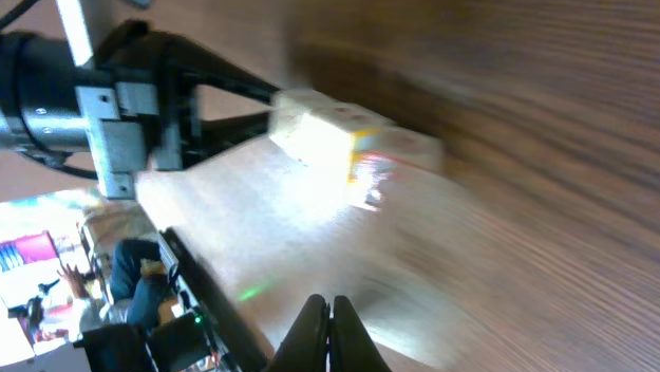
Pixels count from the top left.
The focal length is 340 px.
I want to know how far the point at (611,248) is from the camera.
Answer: That's 118 millimetres.
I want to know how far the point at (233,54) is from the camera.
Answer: That's 275 millimetres.
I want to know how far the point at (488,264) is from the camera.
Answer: That's 154 millimetres.
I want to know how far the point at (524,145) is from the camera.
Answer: That's 131 millimetres.
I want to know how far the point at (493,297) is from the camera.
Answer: That's 156 millimetres.
